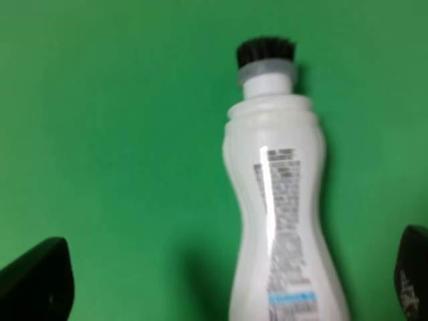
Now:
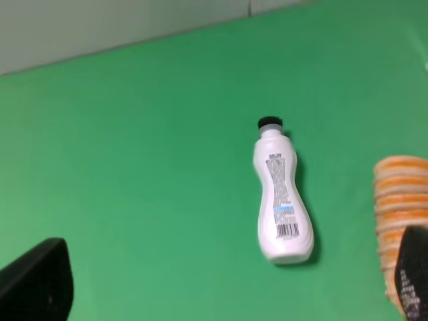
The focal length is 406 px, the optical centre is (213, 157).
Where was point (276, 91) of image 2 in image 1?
out of view
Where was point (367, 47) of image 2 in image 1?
out of view
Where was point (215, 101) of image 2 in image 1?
out of view
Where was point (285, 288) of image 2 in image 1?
out of view
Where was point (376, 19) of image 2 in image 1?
out of view
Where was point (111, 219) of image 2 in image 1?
out of view
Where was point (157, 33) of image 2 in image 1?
out of view
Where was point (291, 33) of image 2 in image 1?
out of view
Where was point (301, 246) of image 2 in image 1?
out of view
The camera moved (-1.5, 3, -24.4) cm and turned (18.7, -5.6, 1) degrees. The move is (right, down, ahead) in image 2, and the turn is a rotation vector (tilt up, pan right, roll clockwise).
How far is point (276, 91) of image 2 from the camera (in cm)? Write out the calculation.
In image 1: out of view, so can't triangulate
Depth ≈ 46.0 cm
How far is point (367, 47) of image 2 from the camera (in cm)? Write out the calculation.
In image 1: out of view, so can't triangulate
Depth ≈ 48.3 cm
